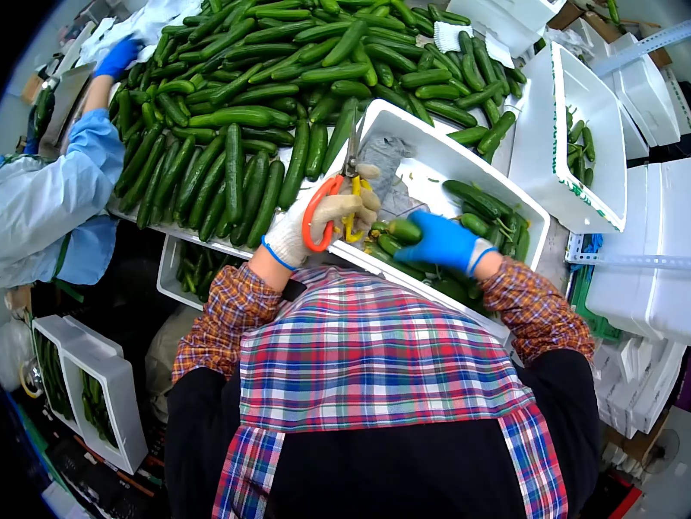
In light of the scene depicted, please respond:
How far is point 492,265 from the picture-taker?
326 mm

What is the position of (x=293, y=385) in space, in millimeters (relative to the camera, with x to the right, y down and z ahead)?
(-44, 100, 194)

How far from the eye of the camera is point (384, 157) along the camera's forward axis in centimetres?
43.7

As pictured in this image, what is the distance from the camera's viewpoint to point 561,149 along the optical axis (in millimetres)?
350

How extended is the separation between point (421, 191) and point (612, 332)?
2.834ft

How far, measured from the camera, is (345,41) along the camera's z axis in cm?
39.0

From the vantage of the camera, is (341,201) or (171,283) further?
(171,283)

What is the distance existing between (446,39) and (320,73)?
0.353 meters

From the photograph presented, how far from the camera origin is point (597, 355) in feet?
2.681

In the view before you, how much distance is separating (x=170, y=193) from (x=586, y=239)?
3.450ft

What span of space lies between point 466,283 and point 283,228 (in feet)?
1.095

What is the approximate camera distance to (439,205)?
512 mm

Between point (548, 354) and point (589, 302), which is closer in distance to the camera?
point (548, 354)

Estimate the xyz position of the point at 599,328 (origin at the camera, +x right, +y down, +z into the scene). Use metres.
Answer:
(0.800, 0.222, 0.531)

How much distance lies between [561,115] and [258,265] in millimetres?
634

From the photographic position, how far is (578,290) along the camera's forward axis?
0.520m

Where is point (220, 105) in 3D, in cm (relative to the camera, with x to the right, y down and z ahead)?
(-26.3, -31.0, 43.1)

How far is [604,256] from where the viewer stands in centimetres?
43.6

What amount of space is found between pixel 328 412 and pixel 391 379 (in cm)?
5.8

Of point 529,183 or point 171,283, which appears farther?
point 171,283

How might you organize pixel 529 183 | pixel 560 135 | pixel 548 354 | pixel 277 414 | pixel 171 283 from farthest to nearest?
1. pixel 171 283
2. pixel 529 183
3. pixel 560 135
4. pixel 548 354
5. pixel 277 414

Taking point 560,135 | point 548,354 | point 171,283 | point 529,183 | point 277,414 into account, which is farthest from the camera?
point 171,283

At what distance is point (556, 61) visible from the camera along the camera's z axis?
1.134 ft
